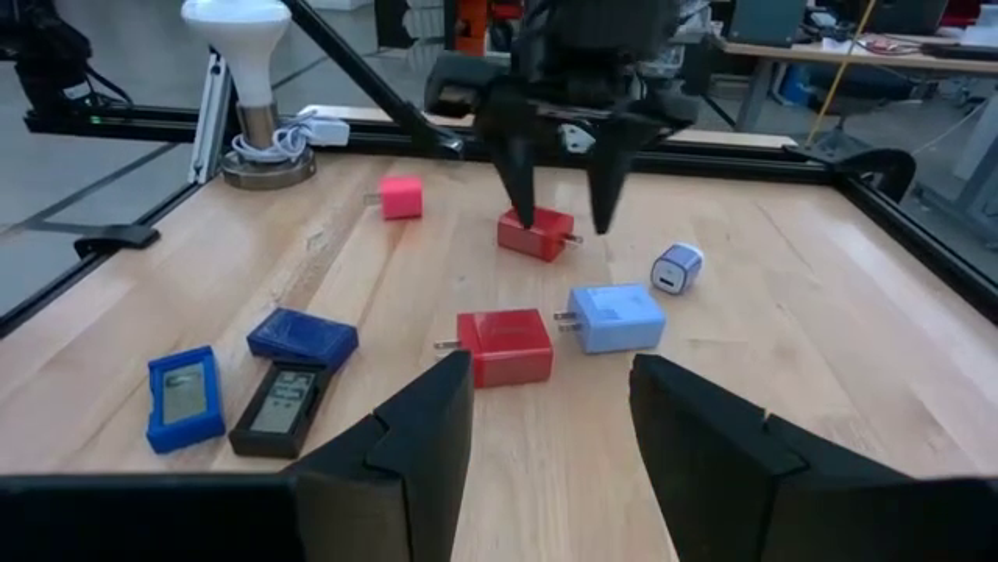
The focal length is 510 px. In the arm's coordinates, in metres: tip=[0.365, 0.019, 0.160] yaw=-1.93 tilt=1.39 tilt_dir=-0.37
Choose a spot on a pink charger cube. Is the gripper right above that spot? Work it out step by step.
Pink charger cube: pixel (399, 189)
Where the gripper would land: below the picture
Gap right in the picture ≈ -0.105 m
Gap up in the picture ≈ 0.373 m
Picture right, in the arm's axes = (cos(yaw), sin(yaw)) = (cos(-1.93), sin(-1.93)) = (-0.352, -0.936)
Picture up, in the arm's axes = (-sin(yaw), cos(yaw)) = (0.936, -0.352)
Move = gap right · picture right + gap up · picture up = -0.105 · (-0.352, -0.936) + 0.373 · (0.936, -0.352) = (0.386, -0.033) m
Target = tip + move = (0.365, 0.019) + (0.386, -0.033) = (0.751, -0.014) m
Distance to move = √(0.386² + (-0.033)²) = 0.387 m
Lined up (within 0.02 m)? 0.387 ≥ 0.02, so no
